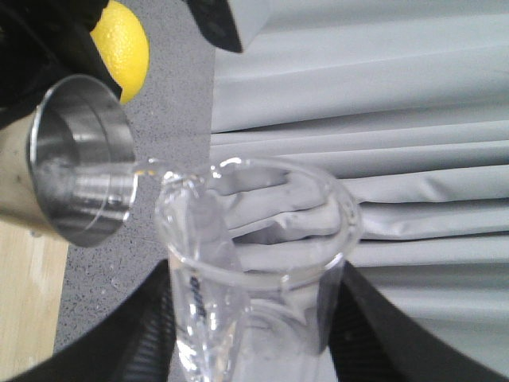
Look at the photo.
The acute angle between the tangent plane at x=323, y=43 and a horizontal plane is 89°.
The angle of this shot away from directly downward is 76°.
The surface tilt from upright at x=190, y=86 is 90°.
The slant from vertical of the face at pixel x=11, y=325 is 89°.
